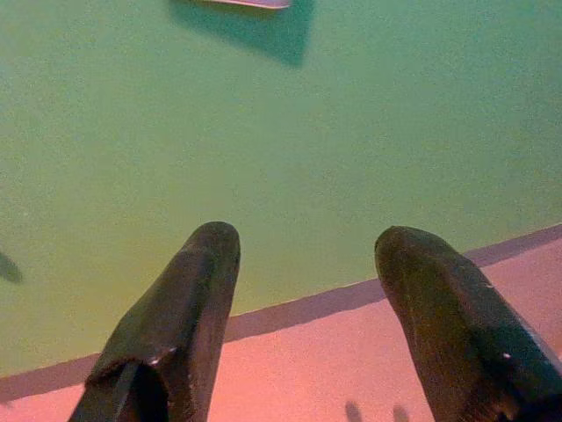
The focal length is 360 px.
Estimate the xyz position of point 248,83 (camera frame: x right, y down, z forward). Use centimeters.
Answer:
(-1.5, -5.4, 14.8)

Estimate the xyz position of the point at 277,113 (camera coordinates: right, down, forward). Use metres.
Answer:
(-0.003, -0.044, 0.158)

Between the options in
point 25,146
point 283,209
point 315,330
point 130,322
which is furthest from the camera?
point 315,330

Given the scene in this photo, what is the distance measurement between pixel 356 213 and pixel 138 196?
11.6 centimetres

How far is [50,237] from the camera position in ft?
0.547

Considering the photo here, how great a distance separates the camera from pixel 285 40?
140 mm

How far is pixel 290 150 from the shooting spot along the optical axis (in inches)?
6.71

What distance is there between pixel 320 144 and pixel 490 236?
0.155 m

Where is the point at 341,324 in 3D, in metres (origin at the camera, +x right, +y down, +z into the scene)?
(0.047, 0.094, 0.299)

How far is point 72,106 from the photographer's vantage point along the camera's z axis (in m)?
0.137

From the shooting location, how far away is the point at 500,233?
0.247m

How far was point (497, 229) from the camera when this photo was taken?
0.243m

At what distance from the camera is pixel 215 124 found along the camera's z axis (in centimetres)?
15.4

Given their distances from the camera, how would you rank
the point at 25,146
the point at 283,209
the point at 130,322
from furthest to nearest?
the point at 283,209, the point at 25,146, the point at 130,322

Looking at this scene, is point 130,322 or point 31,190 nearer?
point 130,322

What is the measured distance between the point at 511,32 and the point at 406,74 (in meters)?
0.050

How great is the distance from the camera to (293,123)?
162 millimetres

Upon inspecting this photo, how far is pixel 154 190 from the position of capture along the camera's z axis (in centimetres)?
16.5

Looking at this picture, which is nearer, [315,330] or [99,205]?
[99,205]

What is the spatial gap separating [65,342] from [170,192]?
122mm

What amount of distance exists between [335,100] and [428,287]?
11.0cm

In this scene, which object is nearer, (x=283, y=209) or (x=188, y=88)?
(x=188, y=88)

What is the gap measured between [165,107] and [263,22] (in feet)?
0.170
